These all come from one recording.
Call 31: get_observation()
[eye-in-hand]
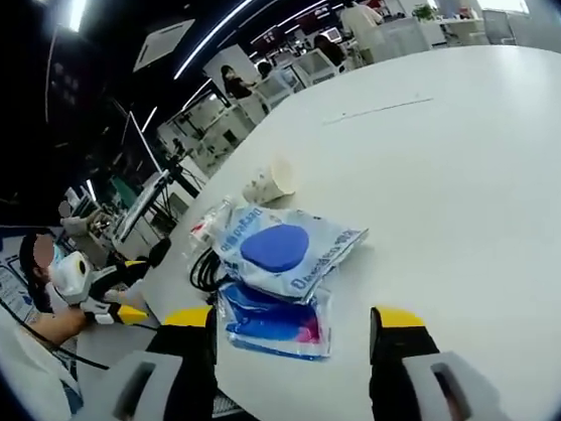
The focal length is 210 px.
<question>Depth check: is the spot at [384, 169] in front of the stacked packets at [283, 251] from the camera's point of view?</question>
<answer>No.</answer>
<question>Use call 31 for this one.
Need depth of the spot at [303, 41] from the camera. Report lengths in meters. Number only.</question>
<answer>2.546</answer>
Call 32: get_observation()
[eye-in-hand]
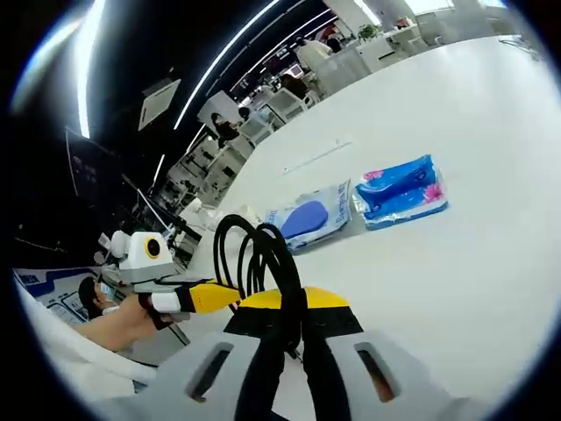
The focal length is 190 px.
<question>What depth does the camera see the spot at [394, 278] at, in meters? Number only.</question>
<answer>0.179</answer>
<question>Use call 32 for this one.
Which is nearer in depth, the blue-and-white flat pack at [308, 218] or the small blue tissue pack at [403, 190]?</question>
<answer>small blue tissue pack</answer>
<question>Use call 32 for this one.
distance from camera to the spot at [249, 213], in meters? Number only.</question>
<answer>0.393</answer>
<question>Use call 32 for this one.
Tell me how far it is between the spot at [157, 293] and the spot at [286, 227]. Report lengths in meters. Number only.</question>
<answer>0.274</answer>
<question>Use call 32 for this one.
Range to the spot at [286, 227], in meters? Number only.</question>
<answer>0.373</answer>
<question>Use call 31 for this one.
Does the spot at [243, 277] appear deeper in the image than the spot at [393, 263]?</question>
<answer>Yes.</answer>
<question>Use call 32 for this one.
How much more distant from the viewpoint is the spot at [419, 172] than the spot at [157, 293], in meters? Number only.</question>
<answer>0.070</answer>
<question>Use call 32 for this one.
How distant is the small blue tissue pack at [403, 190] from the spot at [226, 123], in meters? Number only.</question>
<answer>3.731</answer>
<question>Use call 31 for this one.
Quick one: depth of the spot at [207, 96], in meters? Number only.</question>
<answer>4.481</answer>
